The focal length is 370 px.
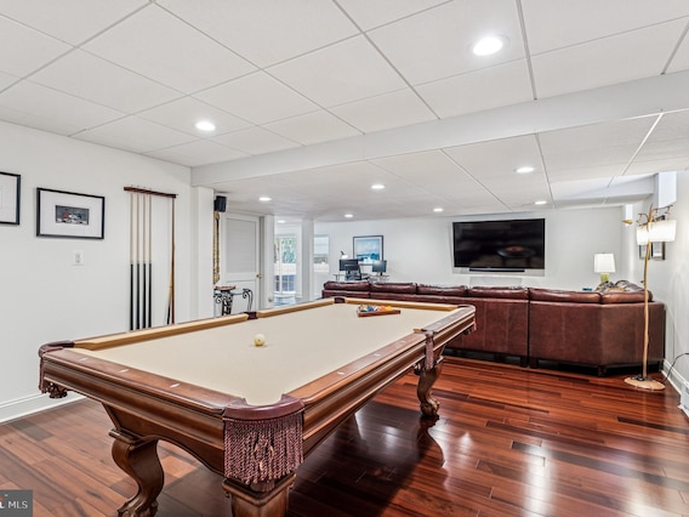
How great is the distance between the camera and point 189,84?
2.18 m

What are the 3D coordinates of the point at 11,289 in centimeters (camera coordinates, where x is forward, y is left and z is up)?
(280, 259, -24)

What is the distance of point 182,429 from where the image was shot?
1075 mm

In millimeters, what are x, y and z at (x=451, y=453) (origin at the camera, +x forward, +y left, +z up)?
(2303, -665, -1210)

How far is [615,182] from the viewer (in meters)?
4.57

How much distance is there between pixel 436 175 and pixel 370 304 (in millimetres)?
1563

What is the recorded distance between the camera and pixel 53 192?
3.03 m

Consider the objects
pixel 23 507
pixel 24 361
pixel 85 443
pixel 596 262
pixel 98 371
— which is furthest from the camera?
pixel 596 262

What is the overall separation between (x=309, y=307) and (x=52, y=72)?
231 cm

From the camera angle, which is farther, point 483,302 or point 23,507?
point 483,302

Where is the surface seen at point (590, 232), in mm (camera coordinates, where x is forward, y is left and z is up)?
(7208, -4735, 503)

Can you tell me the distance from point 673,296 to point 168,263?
5.19 meters

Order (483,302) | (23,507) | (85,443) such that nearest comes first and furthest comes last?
(23,507) → (85,443) → (483,302)

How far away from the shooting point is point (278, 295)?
1035 centimetres

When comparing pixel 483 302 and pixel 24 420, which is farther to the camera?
pixel 483 302

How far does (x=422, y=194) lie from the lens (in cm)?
516

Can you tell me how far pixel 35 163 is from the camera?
2934 mm

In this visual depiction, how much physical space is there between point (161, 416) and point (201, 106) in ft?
6.86

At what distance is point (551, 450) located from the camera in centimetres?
234

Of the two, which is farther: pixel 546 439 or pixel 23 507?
pixel 546 439

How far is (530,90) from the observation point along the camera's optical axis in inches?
91.5

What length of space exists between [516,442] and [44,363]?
2.69m

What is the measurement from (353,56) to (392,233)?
755cm
